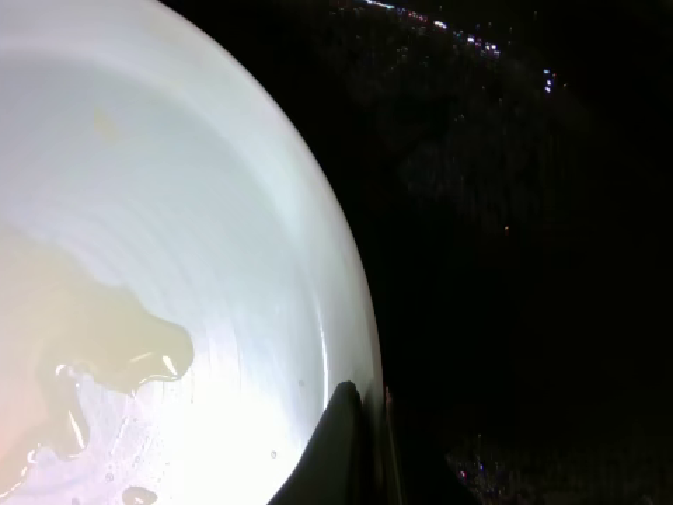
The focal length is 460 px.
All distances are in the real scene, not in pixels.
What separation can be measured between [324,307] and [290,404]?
2.4cm

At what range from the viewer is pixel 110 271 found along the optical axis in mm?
113

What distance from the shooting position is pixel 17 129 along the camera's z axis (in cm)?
11.6

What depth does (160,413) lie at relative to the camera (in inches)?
4.45

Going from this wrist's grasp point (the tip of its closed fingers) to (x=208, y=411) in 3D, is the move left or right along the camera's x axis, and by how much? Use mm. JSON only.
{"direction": "left", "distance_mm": 35}

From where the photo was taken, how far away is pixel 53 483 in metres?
0.12

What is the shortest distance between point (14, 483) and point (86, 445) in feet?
0.07

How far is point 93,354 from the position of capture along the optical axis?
11.5 centimetres

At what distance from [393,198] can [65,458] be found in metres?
0.11

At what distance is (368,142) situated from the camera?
0.352 ft

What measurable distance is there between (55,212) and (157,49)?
4.7cm

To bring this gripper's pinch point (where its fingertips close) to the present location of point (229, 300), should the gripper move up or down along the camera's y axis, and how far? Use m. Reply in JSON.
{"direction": "up", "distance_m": 0.023}

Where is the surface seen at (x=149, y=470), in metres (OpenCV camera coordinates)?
(-0.047, 0.054, 0.115)

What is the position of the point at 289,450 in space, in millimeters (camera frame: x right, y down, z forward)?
(-11, 46, 107)

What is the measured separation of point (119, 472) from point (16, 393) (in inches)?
1.33

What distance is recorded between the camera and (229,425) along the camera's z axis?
109mm

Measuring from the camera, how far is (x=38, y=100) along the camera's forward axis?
0.11 metres

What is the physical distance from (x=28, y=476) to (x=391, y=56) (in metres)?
0.14

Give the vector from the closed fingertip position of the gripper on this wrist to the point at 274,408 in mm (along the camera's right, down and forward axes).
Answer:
(-19, 2, 12)

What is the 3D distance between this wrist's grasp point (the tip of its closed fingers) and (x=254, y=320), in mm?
32

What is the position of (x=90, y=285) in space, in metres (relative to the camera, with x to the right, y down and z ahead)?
(-0.060, 0.008, 0.114)

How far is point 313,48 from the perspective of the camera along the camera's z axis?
109 mm
